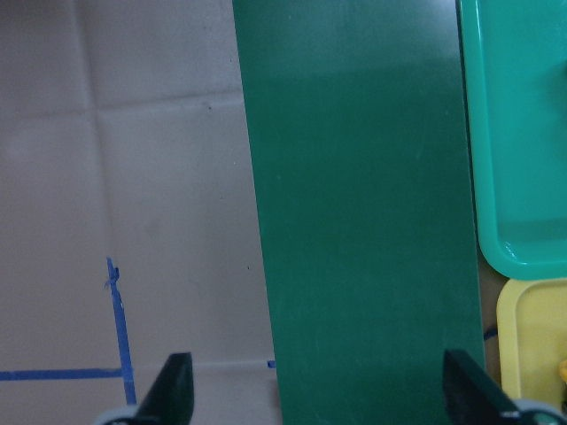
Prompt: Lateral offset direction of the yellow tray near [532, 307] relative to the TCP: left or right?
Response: right

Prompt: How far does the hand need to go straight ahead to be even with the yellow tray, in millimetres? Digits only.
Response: 184

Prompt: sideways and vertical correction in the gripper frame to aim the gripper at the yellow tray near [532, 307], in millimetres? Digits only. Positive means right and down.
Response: 198, 40

